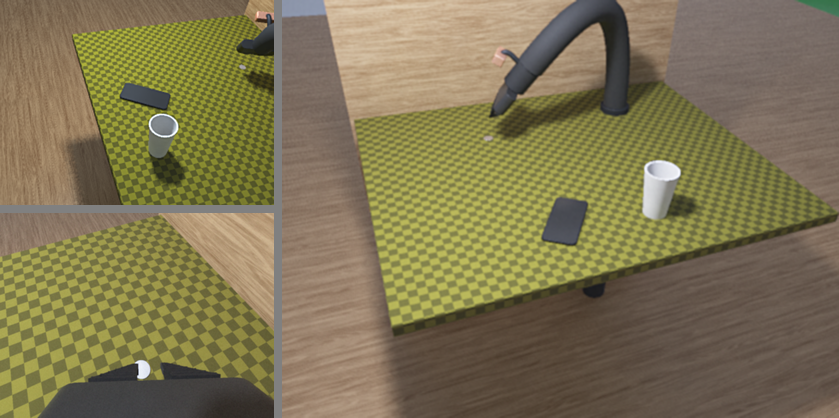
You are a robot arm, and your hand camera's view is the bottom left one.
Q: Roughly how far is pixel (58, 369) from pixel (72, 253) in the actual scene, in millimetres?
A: 243
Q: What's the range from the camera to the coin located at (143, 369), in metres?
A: 0.212
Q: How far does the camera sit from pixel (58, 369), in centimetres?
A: 21.3
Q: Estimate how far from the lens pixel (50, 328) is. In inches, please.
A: 9.6
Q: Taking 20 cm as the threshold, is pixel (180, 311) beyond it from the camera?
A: yes
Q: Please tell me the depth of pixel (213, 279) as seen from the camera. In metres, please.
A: 0.296
